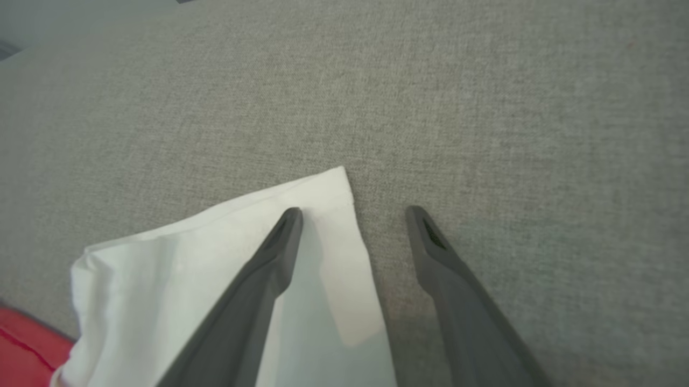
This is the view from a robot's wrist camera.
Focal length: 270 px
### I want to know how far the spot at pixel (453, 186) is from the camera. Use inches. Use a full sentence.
From where the picture was taken, the spot at pixel (453, 186) is about 3.5 in away.

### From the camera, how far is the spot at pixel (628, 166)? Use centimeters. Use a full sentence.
Measured from the camera, the spot at pixel (628, 166) is 7.7 cm away.

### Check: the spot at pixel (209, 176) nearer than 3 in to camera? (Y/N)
N

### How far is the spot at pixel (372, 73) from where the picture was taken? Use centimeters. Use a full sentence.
The estimated depth of the spot at pixel (372, 73) from the camera is 11.1 cm.

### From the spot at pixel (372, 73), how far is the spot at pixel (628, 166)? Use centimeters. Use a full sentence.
The segment joining the spot at pixel (372, 73) and the spot at pixel (628, 166) has a length of 9.2 cm.

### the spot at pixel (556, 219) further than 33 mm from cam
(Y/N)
Y

